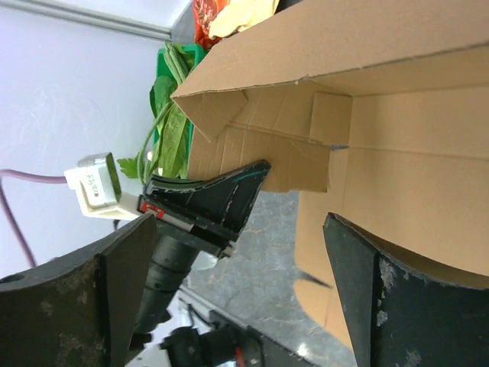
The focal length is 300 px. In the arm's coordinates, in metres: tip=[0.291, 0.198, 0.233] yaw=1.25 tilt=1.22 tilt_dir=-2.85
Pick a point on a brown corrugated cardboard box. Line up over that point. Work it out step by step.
Brown corrugated cardboard box: pixel (384, 78)
Going straight down, the gripper lands at: (445, 201)
Error right in the picture ≈ -0.028 m
Error up in the picture ≈ 0.111 m
Picture right, in the arm's axes = (cos(yaw), sin(yaw)) = (cos(1.25), sin(1.25)) = (0.315, 0.949)
Picture up, in the arm's axes = (-sin(yaw), cos(yaw)) = (-0.949, 0.315)
Move = error right × picture right + error up × picture up = -0.028 × (0.315, 0.949) + 0.111 × (-0.949, 0.315) = (-0.114, 0.008) m
Target = tip + move = (0.291, 0.198) + (-0.114, 0.008) = (0.177, 0.206) m
Length of the move = √((-0.114)² + 0.008²) = 0.114 m
Lined up to begin with (within 0.02 m)? 0.114 ≥ 0.02, so no
